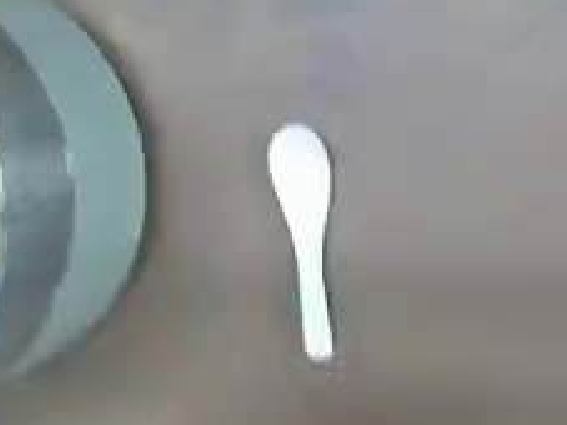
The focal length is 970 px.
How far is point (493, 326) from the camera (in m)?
0.609
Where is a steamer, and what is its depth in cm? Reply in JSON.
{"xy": [61, 193], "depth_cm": 44.7}
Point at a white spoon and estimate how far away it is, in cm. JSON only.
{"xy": [303, 233], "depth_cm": 59.5}
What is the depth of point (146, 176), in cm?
59.7
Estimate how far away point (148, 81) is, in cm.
58.7
